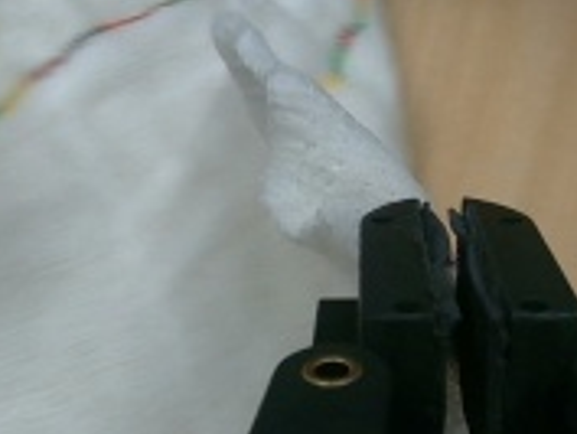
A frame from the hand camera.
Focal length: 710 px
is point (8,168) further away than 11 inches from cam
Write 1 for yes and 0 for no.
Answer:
0
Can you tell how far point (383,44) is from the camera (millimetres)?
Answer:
229 millimetres
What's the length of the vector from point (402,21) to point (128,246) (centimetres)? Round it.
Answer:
12 centimetres
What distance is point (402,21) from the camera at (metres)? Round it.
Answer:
0.24 metres
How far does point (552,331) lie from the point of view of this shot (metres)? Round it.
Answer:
0.07 metres
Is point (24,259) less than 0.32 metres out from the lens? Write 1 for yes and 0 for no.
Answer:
1
